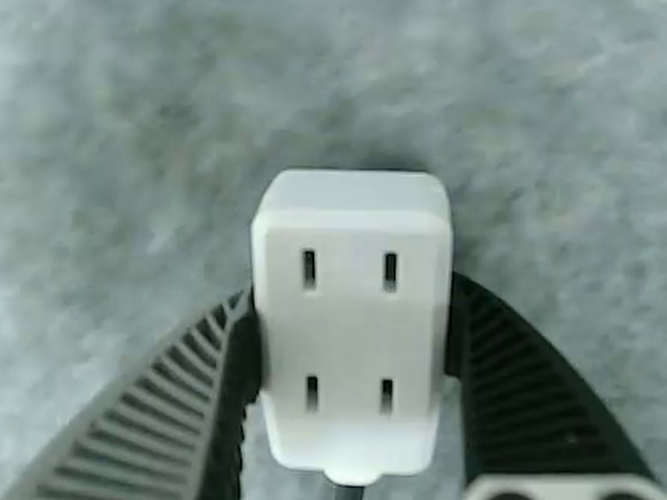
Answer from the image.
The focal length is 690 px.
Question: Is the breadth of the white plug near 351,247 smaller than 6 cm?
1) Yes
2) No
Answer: 1

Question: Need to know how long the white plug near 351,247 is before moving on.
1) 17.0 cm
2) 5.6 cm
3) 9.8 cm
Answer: 2

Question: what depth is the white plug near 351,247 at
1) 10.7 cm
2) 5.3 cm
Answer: 1

